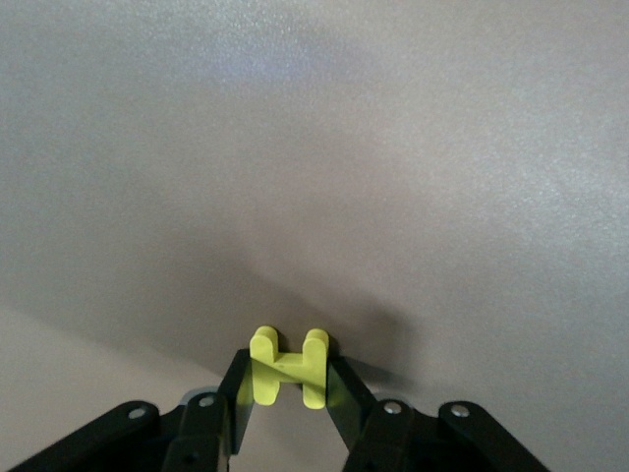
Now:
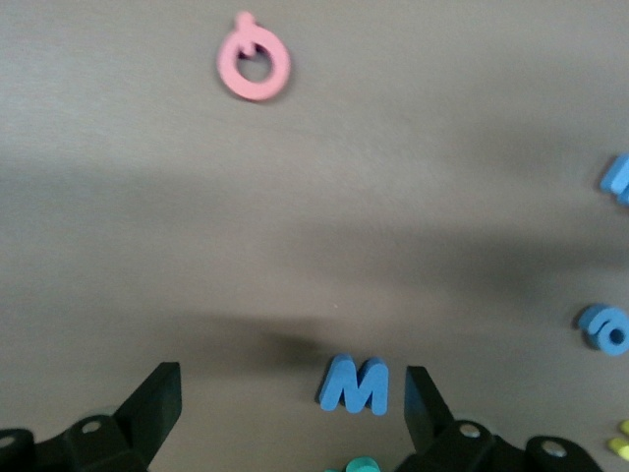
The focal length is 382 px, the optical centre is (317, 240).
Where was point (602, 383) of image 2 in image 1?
out of view
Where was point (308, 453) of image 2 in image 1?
out of view
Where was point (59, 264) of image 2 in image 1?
[308, 311]
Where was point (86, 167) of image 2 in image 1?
[396, 213]
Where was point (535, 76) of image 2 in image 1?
out of view
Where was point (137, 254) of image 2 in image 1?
[403, 335]
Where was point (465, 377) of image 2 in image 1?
out of view
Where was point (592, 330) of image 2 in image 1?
out of view
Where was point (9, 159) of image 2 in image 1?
[308, 170]
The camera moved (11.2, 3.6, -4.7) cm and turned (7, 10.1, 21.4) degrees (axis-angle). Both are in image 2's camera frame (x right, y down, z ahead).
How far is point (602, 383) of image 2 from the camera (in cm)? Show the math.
Match in image 1: out of view, so can't triangulate
Estimated depth ≈ 23.9 cm
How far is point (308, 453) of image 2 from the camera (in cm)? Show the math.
Match in image 1: out of view, so can't triangulate
Estimated depth ≈ 22.0 cm
